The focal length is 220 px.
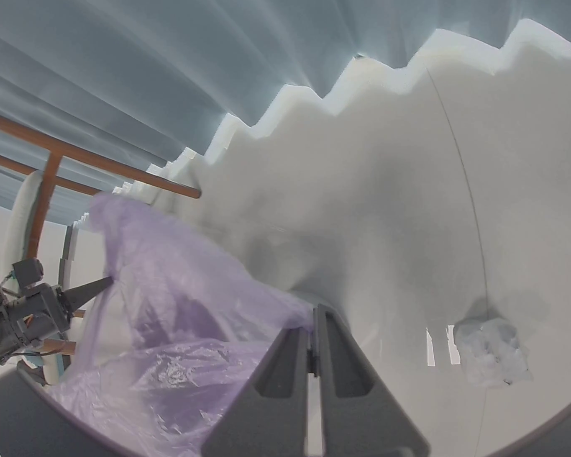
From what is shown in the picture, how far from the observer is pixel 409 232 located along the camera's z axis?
0.958ft

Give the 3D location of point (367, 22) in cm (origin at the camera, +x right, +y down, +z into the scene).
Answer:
(12.4, -33.4, 24.1)

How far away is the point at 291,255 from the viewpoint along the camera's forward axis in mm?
405

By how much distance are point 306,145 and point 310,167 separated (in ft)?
0.178

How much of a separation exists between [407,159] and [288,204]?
9.26 inches

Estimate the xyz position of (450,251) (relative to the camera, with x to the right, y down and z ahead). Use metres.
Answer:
(0.232, 0.039, 0.255)

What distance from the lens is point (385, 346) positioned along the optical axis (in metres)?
0.289

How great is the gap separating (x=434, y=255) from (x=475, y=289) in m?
0.078

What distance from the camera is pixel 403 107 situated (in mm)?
312

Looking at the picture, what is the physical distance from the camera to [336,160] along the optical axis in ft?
1.237

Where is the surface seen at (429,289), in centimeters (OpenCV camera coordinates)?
(20.2, 9.3, 26.6)

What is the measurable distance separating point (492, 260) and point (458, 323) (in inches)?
3.98

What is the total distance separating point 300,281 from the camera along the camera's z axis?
1.269 feet

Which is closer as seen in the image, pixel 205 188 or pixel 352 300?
pixel 352 300

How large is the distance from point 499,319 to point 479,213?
148 mm

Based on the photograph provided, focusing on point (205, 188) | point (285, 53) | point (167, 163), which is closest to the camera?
point (285, 53)

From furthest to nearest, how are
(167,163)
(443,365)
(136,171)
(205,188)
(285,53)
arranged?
1. (167,163)
2. (205,188)
3. (136,171)
4. (285,53)
5. (443,365)

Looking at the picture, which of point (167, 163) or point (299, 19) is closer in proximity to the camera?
point (299, 19)

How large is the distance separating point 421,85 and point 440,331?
417mm

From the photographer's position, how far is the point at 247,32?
30.5 cm

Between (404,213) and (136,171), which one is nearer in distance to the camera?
(404,213)

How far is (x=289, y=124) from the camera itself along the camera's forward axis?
455 mm

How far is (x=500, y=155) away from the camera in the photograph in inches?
8.50
